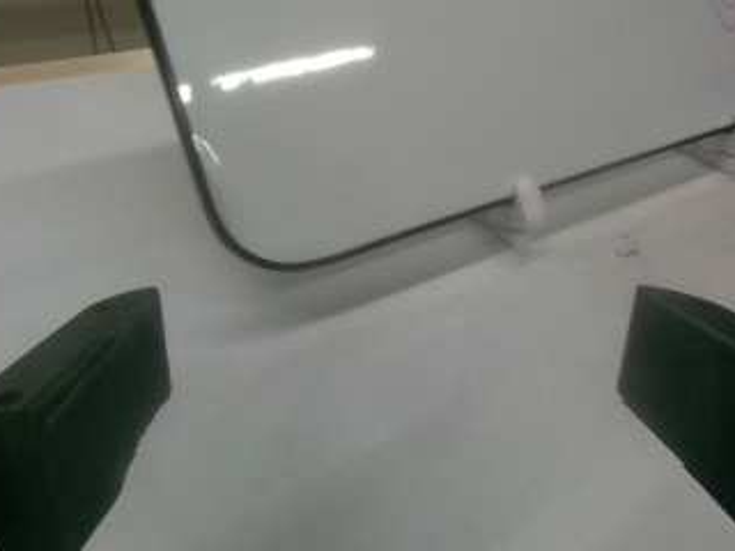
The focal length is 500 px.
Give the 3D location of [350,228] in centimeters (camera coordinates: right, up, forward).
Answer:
(-0.7, 1.8, 19.3)

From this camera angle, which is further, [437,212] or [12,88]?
[12,88]

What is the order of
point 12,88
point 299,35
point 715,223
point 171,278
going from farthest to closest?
point 12,88
point 715,223
point 171,278
point 299,35

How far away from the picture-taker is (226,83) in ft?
0.553

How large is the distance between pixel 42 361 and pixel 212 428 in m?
0.112

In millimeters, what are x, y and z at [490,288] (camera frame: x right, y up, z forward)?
(54, -6, 224)

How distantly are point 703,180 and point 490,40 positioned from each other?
176 millimetres

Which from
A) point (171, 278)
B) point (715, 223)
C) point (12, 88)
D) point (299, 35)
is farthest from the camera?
point (12, 88)

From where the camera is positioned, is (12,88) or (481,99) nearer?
(481,99)

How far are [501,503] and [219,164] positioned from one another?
146 mm

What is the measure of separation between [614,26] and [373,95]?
14.3 cm

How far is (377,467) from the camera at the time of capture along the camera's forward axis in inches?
6.49

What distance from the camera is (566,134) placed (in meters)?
0.237

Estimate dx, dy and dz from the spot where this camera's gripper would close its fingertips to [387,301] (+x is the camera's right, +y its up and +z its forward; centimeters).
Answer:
(0.4, -0.4, 9.9)

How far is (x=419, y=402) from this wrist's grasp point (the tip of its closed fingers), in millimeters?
78

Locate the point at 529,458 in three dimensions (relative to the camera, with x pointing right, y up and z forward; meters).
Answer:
(0.055, -0.062, 0.172)

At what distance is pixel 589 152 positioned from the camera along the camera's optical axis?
24.4 cm

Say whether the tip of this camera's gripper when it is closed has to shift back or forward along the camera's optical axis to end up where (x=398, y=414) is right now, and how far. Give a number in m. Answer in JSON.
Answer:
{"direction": "forward", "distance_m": 0.063}

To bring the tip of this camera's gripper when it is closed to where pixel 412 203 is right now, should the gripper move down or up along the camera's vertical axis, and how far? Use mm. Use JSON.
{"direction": "up", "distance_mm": 37}

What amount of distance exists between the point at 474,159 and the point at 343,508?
146 millimetres

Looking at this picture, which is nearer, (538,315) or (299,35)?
(299,35)

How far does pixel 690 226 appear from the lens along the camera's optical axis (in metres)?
0.268

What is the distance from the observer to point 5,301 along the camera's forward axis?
0.199 meters

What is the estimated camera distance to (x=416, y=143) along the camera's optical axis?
0.203 meters

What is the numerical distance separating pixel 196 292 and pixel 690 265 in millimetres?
232

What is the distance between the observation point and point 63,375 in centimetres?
6.2

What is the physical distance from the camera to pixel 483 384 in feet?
0.617
